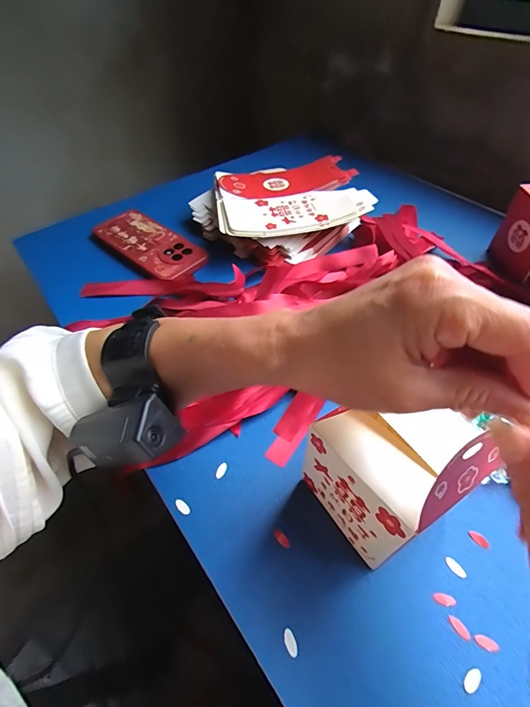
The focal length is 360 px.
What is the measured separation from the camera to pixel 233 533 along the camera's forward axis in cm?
25.7

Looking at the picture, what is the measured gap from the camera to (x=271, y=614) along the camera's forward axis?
8.78 inches

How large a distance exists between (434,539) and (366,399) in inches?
6.61

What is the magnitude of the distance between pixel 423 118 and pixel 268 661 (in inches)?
29.36

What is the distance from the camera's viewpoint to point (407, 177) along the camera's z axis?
656 millimetres

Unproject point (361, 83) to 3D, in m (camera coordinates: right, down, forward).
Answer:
(0.170, -0.474, 0.623)

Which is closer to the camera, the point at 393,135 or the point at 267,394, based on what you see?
the point at 267,394

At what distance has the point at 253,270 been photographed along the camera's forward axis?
455 mm

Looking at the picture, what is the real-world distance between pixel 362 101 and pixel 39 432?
71.8cm

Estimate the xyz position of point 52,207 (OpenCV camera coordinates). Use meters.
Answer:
(-0.584, -0.400, 0.975)

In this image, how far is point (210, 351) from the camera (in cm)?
19.3

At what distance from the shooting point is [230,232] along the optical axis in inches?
16.75

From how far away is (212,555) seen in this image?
0.246 metres

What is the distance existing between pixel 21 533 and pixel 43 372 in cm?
11.0

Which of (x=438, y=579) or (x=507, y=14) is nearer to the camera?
(x=438, y=579)

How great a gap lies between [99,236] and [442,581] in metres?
0.524

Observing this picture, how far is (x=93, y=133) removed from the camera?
72.5cm

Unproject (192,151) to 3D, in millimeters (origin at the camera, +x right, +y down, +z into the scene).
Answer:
(-193, -538, 945)

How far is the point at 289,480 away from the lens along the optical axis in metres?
0.287

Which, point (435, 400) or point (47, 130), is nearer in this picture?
point (435, 400)

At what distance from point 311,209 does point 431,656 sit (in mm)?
447

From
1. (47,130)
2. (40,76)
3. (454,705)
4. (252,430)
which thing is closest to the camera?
(454,705)

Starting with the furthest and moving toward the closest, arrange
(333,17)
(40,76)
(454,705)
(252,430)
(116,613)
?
(333,17) → (40,76) → (116,613) → (252,430) → (454,705)
